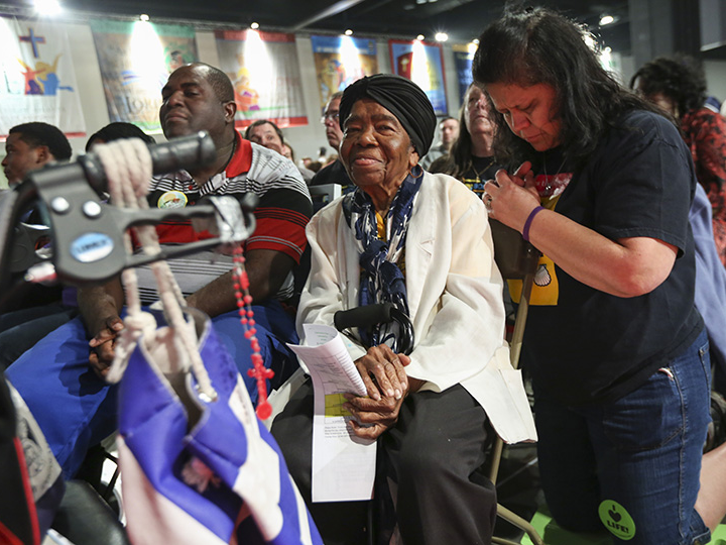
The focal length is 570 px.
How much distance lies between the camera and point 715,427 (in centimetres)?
211

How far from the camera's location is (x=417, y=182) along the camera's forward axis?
172 cm

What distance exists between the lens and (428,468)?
1.30 meters

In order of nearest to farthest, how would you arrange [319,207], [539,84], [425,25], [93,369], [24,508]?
[24,508] < [539,84] < [93,369] < [319,207] < [425,25]

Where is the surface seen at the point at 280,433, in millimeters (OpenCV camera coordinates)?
(-210, 411, 1468)

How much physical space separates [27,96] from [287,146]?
379 centimetres

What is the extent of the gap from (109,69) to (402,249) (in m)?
7.39

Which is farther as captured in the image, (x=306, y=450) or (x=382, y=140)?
(x=382, y=140)

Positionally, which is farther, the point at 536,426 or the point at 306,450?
the point at 536,426

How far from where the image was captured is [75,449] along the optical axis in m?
1.50

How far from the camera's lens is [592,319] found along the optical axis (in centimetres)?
141

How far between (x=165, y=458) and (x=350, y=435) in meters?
0.83

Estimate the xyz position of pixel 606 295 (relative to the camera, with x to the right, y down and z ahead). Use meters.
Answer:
(0.59, 0.06, 1.38)

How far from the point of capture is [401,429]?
141 cm

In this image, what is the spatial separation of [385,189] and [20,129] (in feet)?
7.10

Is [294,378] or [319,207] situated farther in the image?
[319,207]

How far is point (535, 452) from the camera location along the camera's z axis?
265 cm

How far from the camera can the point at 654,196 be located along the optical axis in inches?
48.7

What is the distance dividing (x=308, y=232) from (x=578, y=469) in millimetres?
1113

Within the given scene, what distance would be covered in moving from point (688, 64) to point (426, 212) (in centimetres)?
195

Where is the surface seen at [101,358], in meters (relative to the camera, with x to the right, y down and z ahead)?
(-0.72, 0.24, 1.60)

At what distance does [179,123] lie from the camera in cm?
208

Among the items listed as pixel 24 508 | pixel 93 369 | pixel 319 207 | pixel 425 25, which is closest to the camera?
pixel 24 508
